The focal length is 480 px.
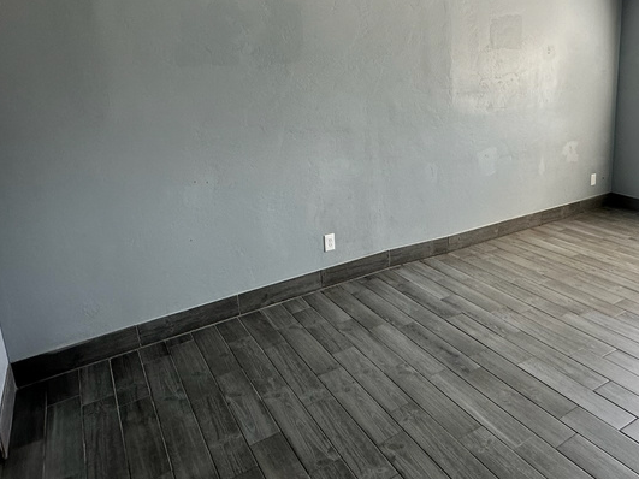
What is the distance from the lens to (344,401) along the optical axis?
91.6 inches

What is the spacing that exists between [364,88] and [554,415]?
2.22 meters

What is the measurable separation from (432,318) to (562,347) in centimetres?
76

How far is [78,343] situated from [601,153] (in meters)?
4.62

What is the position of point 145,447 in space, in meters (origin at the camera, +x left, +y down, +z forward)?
(0.68, 0.83, 2.25)

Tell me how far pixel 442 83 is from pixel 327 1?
3.51ft

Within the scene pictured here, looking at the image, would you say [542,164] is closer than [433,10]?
No

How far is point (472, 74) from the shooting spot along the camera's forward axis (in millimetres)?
3481

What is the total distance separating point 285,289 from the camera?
3.29 metres

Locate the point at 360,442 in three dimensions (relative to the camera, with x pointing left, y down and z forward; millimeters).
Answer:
(-198, 816, 2085)

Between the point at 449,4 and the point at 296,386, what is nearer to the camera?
the point at 296,386

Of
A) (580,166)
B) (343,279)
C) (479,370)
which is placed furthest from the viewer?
(580,166)

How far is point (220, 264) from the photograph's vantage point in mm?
3067

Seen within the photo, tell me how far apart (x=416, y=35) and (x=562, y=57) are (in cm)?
167

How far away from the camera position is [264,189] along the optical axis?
3045 millimetres

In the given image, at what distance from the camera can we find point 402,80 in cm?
323

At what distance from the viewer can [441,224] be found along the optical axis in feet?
12.3

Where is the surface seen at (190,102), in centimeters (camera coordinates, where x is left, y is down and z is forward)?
(68, -77, 272)

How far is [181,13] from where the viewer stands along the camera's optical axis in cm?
256

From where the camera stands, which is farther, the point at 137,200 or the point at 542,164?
the point at 542,164

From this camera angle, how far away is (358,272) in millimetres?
3526

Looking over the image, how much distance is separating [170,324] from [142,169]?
908 millimetres

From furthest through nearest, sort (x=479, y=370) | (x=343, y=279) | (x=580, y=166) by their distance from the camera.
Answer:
(x=580, y=166) → (x=343, y=279) → (x=479, y=370)
